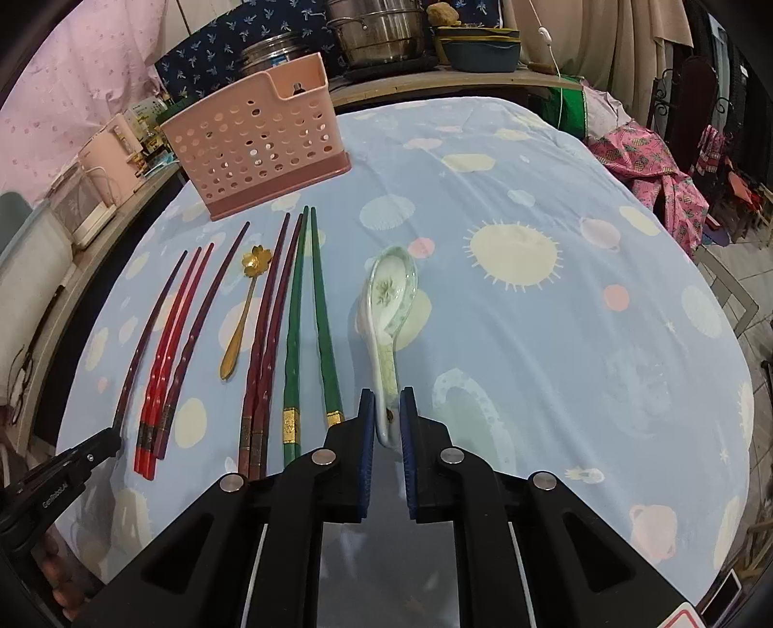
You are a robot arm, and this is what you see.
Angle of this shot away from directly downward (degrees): 38
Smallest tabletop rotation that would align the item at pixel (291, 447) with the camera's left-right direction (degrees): 88
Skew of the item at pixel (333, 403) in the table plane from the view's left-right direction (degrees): 81
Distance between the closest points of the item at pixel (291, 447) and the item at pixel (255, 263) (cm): 3.2
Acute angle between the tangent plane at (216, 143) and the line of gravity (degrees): 1
